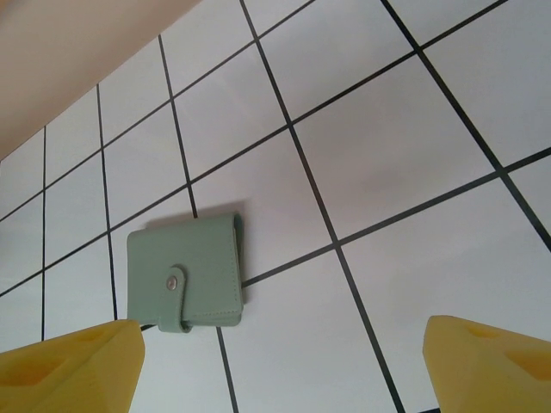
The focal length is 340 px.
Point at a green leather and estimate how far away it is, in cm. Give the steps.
Pixel: (198, 251)
Opposite edges: (185, 222), (185, 331)
Span in the image = 331 - 222 = 109 px
Real span: about 8.0 cm
Depth = focal length * real span / span in the image = 340 * 8.0 / 109 = 25.0 cm
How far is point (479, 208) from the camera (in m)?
0.185
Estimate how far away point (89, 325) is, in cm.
29.9
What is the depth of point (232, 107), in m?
0.291
